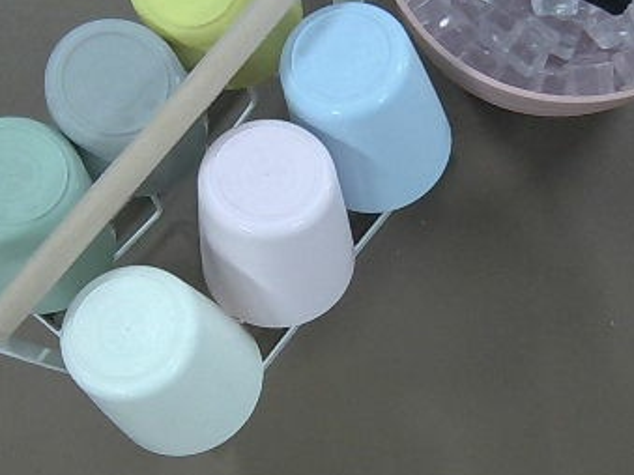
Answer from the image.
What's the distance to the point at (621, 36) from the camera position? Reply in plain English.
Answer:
The camera is 48.0cm from the point at (621, 36).
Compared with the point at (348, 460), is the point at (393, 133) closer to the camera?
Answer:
yes
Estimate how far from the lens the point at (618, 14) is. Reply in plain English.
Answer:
Around 45.6cm.
